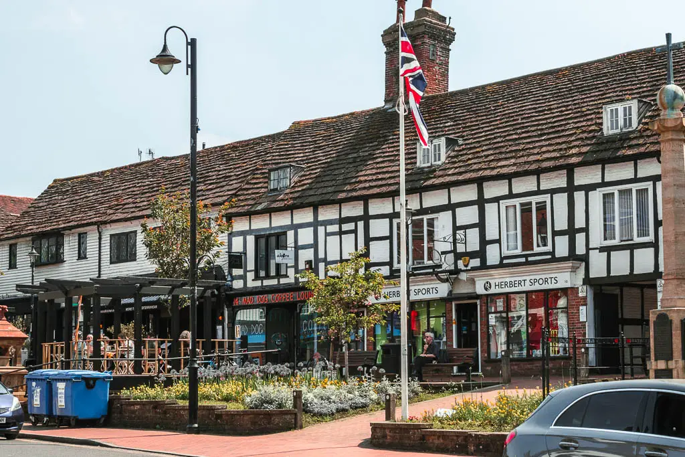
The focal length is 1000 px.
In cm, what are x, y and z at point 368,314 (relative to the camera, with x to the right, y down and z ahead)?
(76, 247, 2884)

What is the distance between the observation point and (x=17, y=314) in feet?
152

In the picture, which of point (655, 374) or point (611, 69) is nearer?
point (655, 374)

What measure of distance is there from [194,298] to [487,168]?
13010mm

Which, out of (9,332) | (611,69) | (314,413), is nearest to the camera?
(314,413)

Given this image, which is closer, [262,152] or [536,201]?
[536,201]

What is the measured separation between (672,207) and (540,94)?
16148 mm

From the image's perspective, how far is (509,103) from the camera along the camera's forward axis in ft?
111

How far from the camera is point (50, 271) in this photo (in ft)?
149

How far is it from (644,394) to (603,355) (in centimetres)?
1937

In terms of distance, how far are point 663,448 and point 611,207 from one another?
20.1 metres

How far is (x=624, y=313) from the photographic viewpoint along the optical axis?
94.8 feet

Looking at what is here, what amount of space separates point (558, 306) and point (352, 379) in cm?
810

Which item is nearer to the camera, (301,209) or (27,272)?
(301,209)

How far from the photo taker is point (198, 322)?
40.5 metres

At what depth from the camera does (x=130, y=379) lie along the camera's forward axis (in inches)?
968

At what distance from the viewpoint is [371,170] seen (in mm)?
34125

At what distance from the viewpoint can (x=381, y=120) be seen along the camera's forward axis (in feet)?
124

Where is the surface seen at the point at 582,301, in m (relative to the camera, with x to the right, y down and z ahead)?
(6.69, 2.03, 27.86)

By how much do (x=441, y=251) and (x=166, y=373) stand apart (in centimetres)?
986

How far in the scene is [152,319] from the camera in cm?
4097

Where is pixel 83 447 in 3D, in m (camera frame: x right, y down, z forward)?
(-4.72, 4.01, 18.30)

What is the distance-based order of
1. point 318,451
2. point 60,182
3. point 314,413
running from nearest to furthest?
1. point 318,451
2. point 314,413
3. point 60,182
